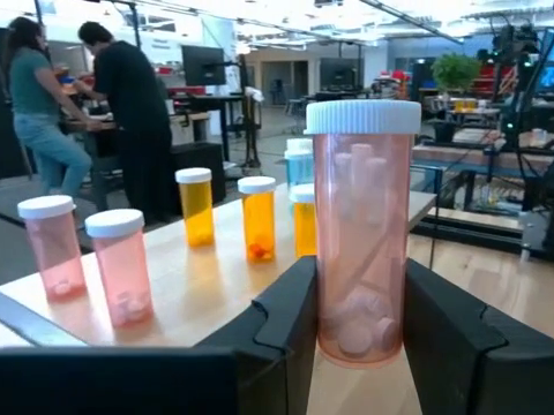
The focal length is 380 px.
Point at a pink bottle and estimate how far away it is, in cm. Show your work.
Position in the image: (364, 130)
Opposite edges: (364, 100), (364, 367)
Span in the image = 367 - 100 = 267 px
Physical span ≈ 6.2 cm
Depth = focal length · physical span / span in the image = 380 · 6.2 / 267 = 8.8 cm
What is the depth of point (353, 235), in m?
0.086
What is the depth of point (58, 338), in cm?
18.6
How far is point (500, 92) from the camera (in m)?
2.033
